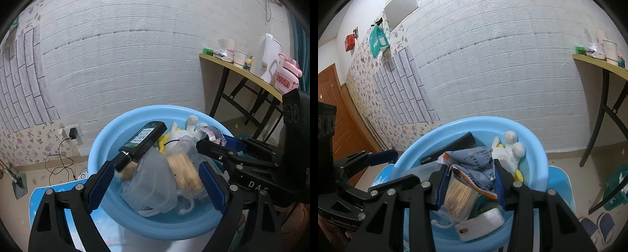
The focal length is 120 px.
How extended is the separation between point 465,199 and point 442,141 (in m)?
0.157

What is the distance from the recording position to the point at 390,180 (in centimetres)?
16.1

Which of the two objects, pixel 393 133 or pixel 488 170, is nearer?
pixel 488 170

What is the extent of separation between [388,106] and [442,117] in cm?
64.0

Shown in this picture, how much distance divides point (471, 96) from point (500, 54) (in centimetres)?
28.8

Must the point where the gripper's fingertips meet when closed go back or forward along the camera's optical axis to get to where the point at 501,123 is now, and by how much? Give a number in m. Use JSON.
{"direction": "forward", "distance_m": 0.087}

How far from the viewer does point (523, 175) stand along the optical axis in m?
0.157

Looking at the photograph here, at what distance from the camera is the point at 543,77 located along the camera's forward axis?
46.6 centimetres

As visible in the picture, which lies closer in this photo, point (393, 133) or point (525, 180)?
point (525, 180)

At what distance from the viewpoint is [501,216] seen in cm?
9.5

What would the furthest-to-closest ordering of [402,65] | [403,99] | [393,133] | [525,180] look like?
[393,133] → [403,99] → [402,65] → [525,180]

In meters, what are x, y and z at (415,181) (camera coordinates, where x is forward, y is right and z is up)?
(0.099, -0.054, -0.050)

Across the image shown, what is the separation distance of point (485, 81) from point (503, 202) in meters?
0.600

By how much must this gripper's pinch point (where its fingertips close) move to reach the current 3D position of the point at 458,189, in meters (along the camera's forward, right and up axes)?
(0.023, -0.020, -0.046)

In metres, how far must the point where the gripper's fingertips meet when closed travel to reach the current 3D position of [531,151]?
0.082

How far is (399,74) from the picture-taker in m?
0.683

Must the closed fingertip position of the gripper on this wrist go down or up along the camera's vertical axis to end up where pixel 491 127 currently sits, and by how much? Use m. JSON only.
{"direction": "up", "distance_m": 0.043}

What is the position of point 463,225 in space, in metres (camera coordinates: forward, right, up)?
(0.089, -0.008, -0.092)

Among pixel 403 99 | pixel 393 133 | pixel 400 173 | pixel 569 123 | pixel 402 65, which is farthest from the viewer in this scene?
pixel 393 133

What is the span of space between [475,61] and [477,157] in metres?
0.557

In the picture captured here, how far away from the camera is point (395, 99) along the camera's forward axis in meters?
0.845

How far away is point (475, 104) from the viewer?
68.3 centimetres

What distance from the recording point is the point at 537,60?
42.8 centimetres

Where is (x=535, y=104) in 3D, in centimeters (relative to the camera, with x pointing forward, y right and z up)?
(56.6, 34.6, 14.5)

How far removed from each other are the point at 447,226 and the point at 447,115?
718 mm

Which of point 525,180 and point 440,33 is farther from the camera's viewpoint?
point 440,33

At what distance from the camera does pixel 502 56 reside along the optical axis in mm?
477
